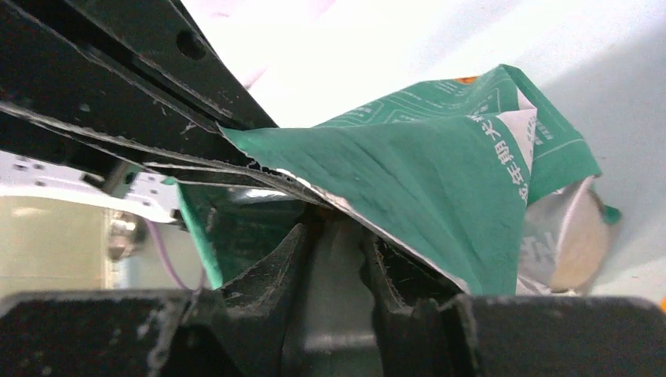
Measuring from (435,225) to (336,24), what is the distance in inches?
22.89

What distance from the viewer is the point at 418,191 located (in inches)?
4.34

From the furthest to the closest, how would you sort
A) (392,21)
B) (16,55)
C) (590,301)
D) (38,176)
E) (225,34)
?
(225,34), (392,21), (38,176), (16,55), (590,301)

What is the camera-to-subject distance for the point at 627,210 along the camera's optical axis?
307mm

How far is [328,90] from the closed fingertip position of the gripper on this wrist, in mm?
460

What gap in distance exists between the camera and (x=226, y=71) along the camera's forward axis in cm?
10.9

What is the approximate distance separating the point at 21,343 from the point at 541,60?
1.540 ft

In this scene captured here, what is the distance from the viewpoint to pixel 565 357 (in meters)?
0.030

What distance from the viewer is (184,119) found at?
10.4 cm

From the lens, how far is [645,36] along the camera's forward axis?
0.332 m

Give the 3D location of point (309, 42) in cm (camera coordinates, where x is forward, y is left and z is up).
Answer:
(63.2, 4.9, 27.6)

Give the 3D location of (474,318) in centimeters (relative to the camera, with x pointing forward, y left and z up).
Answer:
(3.3, -1.4, -1.3)

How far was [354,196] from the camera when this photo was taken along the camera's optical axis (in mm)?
98

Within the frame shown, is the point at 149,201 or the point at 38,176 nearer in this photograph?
the point at 38,176

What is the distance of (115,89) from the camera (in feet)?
0.293

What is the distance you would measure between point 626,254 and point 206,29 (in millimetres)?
691

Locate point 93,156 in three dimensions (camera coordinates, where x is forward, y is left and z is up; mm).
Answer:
(133, 97, 13)

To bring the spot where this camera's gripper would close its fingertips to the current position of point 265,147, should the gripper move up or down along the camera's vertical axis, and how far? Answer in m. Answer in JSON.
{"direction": "up", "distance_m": 0.030}

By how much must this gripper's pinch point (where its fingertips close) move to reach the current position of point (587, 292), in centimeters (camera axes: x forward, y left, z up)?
(16.0, -23.3, -7.8)

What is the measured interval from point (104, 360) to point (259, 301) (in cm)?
3.9

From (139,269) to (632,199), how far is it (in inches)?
35.28

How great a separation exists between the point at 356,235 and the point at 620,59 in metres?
0.379

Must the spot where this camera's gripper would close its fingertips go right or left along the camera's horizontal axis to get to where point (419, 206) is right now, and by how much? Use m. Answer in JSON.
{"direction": "right", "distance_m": 0.028}

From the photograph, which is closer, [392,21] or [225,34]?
[392,21]

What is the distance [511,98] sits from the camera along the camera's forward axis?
180 mm

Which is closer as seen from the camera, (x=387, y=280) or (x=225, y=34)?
(x=387, y=280)

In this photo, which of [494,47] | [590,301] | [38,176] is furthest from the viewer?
[494,47]
